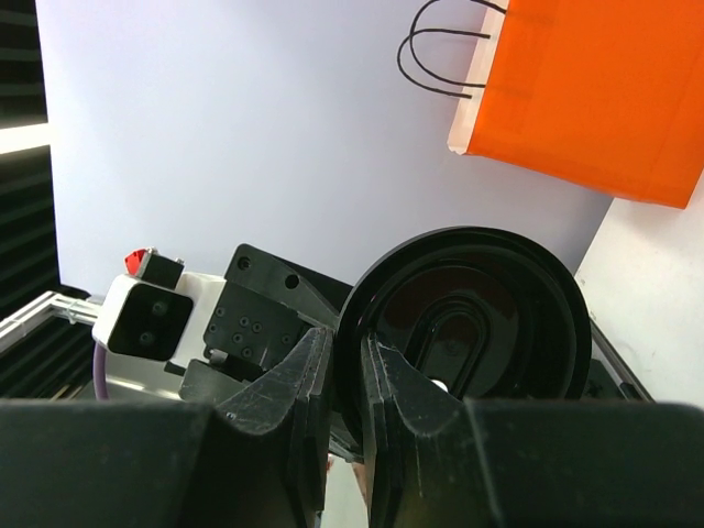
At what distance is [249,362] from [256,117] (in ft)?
1.70

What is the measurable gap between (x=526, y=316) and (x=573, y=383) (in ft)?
0.09

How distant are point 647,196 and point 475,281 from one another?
0.47m

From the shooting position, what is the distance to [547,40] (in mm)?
449

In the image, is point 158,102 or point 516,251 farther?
point 158,102

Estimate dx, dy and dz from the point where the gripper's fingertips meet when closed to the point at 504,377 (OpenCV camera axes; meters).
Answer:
(0.062, 0.026, 0.017)

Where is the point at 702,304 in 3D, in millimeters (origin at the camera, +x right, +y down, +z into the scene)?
(362, 43, 439)

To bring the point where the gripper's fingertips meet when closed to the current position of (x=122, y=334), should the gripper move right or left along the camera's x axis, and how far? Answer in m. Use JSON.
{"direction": "left", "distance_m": 0.122}

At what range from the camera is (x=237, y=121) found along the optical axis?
0.68 meters

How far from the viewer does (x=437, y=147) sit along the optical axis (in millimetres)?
670

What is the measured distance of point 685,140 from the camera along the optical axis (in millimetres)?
476

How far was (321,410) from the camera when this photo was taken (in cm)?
9.0

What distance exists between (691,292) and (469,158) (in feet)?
1.12

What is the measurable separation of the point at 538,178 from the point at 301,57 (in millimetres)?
406

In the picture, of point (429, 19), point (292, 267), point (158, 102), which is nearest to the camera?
point (292, 267)

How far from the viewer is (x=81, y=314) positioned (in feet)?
2.81

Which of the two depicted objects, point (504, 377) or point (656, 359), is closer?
point (504, 377)

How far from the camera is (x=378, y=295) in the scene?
0.14 m

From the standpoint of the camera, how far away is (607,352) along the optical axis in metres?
0.57

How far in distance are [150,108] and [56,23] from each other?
171mm

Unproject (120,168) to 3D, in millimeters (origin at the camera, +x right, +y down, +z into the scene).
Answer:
(-386, -158, 724)

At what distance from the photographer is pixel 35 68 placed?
7.679 ft

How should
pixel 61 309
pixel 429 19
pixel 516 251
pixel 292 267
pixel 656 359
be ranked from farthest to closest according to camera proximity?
pixel 61 309 > pixel 429 19 > pixel 656 359 > pixel 292 267 > pixel 516 251

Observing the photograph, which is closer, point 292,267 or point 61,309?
point 292,267

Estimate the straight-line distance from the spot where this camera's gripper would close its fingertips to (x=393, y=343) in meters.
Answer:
0.02

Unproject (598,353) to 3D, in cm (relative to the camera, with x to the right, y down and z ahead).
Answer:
(34.1, 12.4, 58.6)

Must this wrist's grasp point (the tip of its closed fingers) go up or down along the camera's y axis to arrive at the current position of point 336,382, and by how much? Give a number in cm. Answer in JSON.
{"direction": "down", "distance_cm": 2.0}
